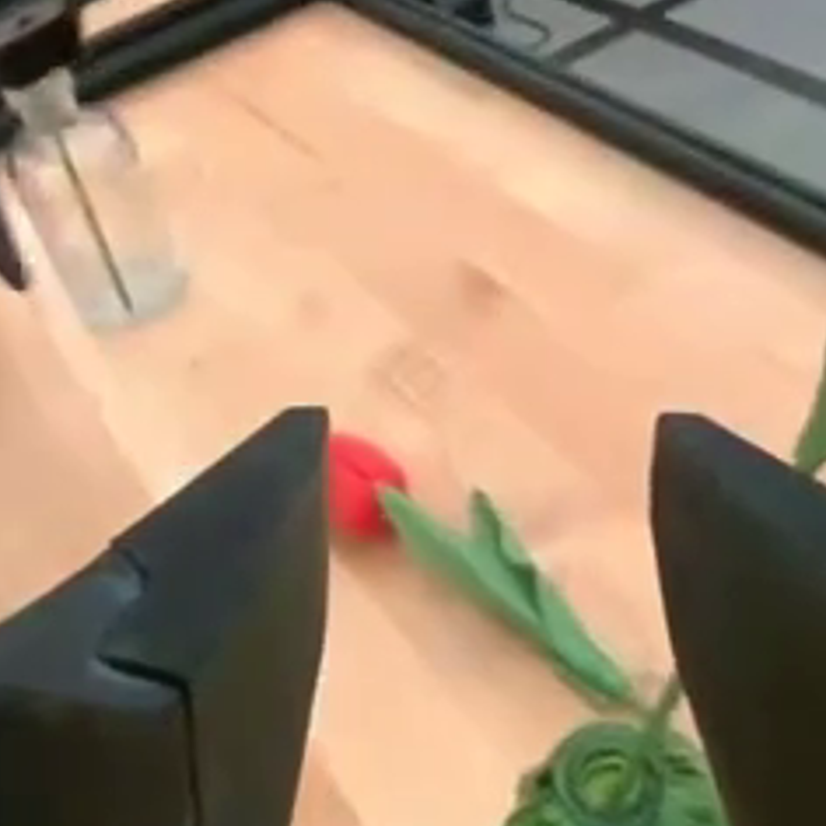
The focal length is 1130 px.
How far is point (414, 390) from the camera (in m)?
0.50
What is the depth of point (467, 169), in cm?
62.3
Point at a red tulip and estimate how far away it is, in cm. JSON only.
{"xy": [365, 470], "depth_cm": 42.6}
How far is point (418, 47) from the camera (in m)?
0.75
